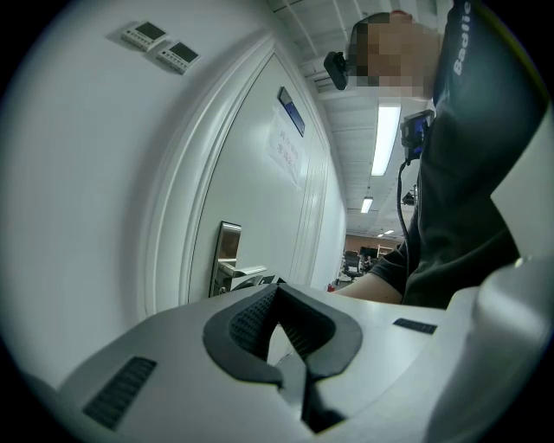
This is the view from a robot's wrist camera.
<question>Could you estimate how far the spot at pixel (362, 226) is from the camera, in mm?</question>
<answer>Looks like 4211mm.</answer>
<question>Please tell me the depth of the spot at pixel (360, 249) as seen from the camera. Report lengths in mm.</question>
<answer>Roughly 4304mm from the viewpoint.</answer>
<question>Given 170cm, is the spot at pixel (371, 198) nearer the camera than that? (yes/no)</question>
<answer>No.</answer>
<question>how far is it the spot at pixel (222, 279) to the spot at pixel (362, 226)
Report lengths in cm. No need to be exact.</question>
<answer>Around 503cm.</answer>
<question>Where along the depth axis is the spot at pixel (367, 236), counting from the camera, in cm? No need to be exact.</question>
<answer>Somewhere near 441cm.</answer>
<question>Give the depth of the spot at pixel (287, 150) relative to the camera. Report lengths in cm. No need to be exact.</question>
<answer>It's about 59cm away.</answer>
